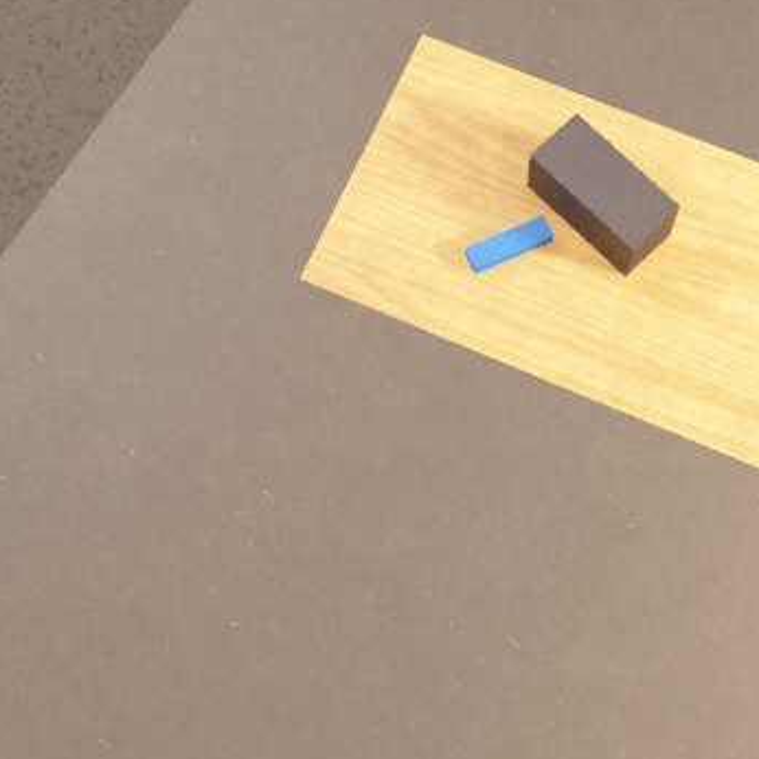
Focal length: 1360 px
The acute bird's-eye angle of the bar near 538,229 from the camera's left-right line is 23 degrees.
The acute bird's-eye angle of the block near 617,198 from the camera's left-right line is 47 degrees.
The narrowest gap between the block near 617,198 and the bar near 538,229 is 1.4 centimeters.
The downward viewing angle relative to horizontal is 72 degrees.
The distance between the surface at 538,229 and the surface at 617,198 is 8.0 centimeters.
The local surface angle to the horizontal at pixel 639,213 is 0 degrees.
